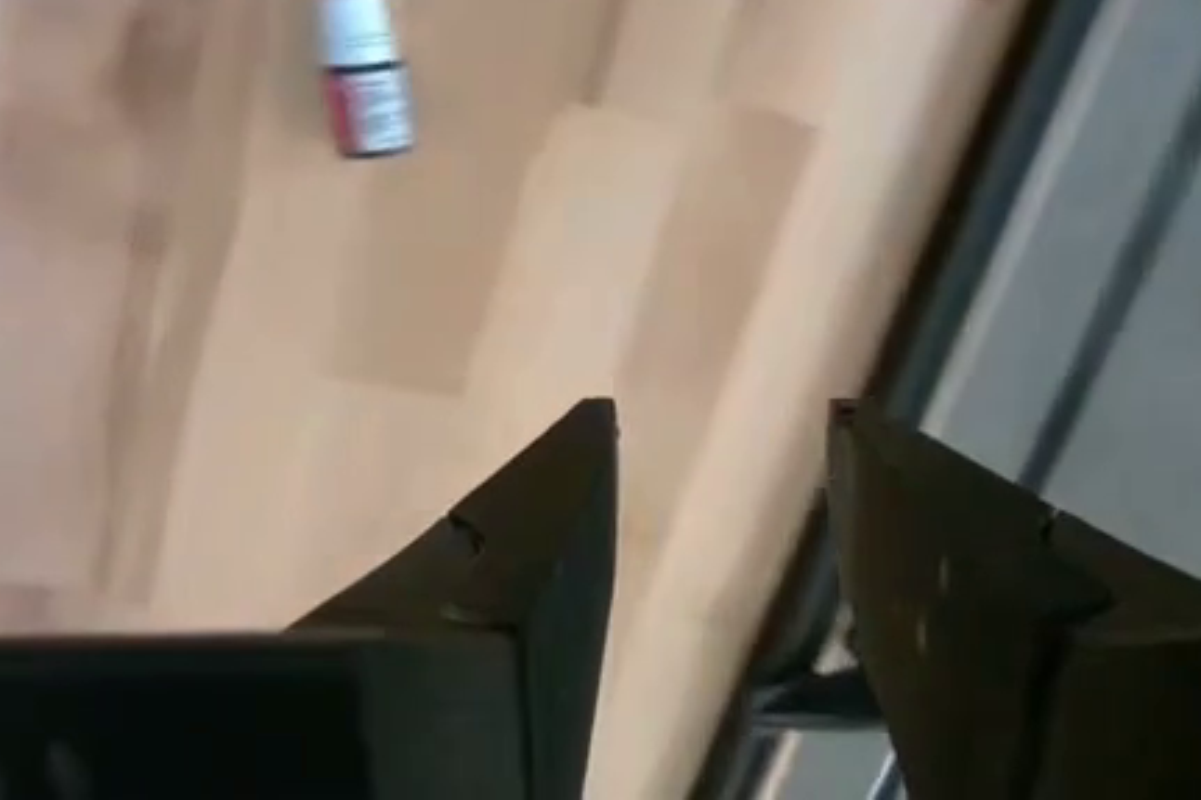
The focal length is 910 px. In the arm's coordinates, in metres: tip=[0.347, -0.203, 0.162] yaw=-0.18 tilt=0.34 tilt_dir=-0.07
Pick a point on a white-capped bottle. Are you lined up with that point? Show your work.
White-capped bottle: at (363, 62)
Spot straight below the gripper: (495, 180)
Gap right in the image ~ -0.034 m
Gap up in the image ~ 0.035 m
Image right, in the arm's axes = (cos(yaw), sin(yaw)) = (cos(-0.18), sin(-0.18)) = (0.984, -0.179)
Image up, in the arm's axes = (-sin(yaw), cos(yaw)) = (0.179, 0.984)
Move = gap right * image right + gap up * image up = -0.034 * (0.984, -0.179) + 0.035 * (0.179, 0.984) = (-0.027, 0.041) m
Goal = tip + move = (0.347, -0.203) + (-0.027, 0.041) = (0.320, -0.162) m
Length of the move = sqrt((-0.027)**2 + 0.041**2) = 0.049 m
Lined up (within 0.02 m)? 0.049 >= 0.02, so no
